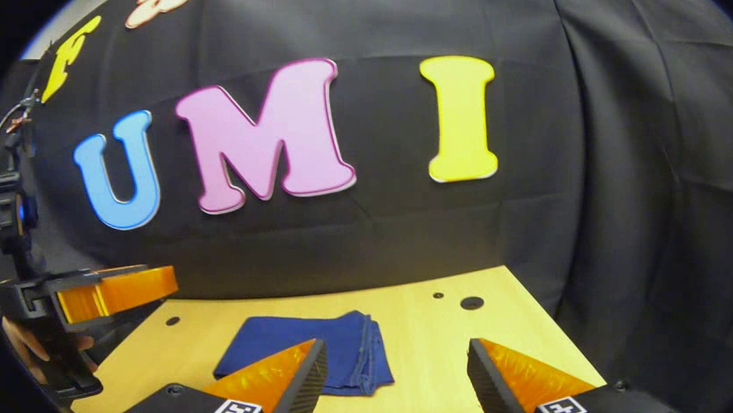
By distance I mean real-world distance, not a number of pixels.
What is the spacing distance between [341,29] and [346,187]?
0.384 meters

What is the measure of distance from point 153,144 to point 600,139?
109.3 cm

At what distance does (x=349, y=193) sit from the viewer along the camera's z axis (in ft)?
1.906

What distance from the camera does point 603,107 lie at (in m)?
0.489

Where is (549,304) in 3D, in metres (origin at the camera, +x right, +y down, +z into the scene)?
(0.571, 0.347, 0.705)

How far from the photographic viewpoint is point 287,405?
0.074 m

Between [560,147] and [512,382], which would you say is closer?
[512,382]

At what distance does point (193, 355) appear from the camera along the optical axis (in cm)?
47.0

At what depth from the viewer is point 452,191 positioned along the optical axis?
58.7 centimetres

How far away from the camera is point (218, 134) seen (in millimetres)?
525

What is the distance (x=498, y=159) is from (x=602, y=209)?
34.0cm

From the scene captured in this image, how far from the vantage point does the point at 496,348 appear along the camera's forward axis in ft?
0.365

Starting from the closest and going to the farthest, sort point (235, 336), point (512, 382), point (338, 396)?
point (512, 382) < point (338, 396) < point (235, 336)

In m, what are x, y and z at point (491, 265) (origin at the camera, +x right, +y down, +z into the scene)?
(0.319, 0.168, 0.656)

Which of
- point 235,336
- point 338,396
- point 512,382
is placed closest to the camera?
point 512,382

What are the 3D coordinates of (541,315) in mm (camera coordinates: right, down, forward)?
(350, 247, 452)

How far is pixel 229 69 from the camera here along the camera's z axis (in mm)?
487

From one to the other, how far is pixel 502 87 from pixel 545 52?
0.644 feet

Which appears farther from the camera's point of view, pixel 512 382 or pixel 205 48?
pixel 205 48

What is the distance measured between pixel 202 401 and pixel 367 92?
568 mm

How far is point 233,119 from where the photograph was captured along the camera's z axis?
1.701 feet

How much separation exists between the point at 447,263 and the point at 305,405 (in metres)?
0.606
